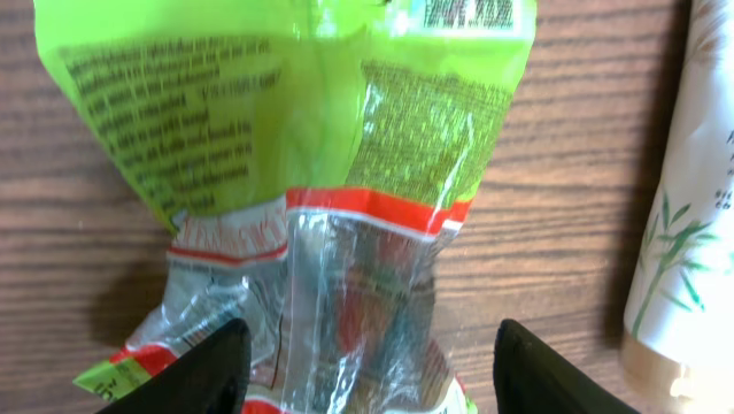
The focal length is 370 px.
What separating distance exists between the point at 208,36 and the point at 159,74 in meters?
0.016

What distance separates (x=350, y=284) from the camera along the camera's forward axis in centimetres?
11.4

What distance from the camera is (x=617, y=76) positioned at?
0.505ft

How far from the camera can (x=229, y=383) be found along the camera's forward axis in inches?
3.07

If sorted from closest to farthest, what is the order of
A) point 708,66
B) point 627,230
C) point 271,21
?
point 271,21
point 708,66
point 627,230

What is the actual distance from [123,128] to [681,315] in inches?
8.32

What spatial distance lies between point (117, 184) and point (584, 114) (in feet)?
0.585

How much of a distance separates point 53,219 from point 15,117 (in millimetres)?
32

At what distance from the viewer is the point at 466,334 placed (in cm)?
16.9

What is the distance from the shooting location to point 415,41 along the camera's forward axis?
0.359 feet

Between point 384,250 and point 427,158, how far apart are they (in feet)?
0.099

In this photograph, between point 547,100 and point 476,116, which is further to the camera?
point 547,100

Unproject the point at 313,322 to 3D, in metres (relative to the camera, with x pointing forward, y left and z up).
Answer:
(0.113, 0.016, -0.035)

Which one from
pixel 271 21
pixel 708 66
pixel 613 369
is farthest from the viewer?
pixel 613 369

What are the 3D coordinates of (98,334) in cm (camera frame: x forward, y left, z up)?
(13.2, 9.6, -4.5)

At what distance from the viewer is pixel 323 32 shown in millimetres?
102

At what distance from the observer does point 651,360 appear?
0.163 m

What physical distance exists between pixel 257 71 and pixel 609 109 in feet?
0.473

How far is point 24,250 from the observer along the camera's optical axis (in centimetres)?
12.0

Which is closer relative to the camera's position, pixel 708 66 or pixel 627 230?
pixel 708 66

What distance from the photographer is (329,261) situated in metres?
0.111

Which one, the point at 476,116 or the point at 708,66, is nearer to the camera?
the point at 476,116

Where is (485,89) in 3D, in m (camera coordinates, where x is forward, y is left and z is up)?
(0.117, -0.037, 0.037)
